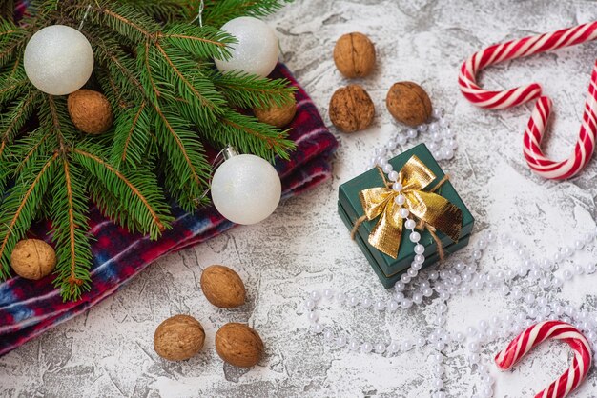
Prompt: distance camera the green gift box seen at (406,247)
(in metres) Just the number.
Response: 0.779

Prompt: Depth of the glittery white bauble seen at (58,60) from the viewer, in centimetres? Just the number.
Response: 72.8

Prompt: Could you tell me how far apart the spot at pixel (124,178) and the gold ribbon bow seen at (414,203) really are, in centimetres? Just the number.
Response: 21.4

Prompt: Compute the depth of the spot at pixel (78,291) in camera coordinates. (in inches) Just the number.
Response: 30.2

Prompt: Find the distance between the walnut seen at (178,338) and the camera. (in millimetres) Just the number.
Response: 771

